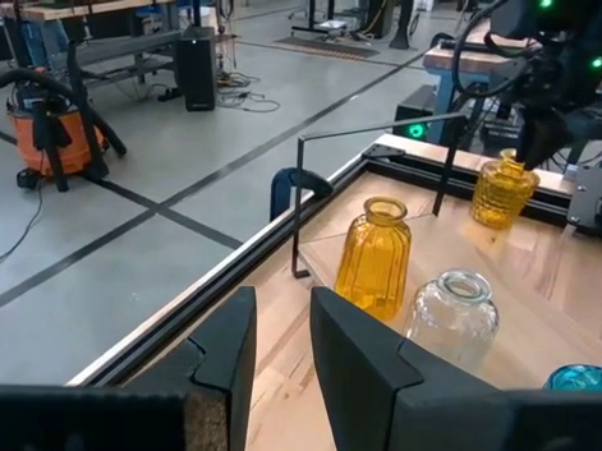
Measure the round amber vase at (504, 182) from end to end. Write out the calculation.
Physical size ≈ 9.3 cm
Edges: (480, 221), (518, 162)
Apparent size = √((518 − 480)² + (221 − 162)²) = 70 px
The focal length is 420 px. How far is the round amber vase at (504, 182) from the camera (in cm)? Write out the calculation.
Distance = focal length × physical size / apparent size = 420 × 9.3 / 70 = 55.8 cm
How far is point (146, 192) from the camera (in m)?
2.402
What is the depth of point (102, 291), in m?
1.721
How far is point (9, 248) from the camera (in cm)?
197.0
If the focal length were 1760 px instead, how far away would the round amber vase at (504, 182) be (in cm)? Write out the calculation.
Distance = focal length × physical size / apparent size = 1760 × 9.3 / 70 = 233.8 cm
